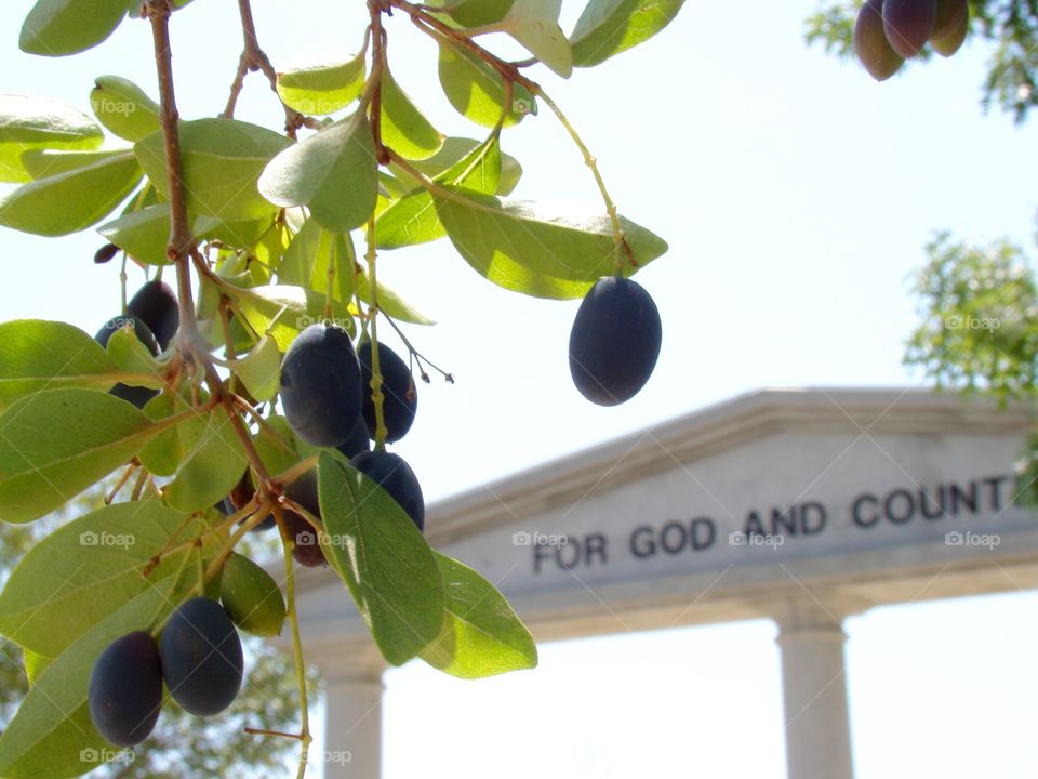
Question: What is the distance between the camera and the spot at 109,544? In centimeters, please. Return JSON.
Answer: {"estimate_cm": 38}

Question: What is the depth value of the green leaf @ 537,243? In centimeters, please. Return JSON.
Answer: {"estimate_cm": 36}

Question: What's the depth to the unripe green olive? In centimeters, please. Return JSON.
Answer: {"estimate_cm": 38}

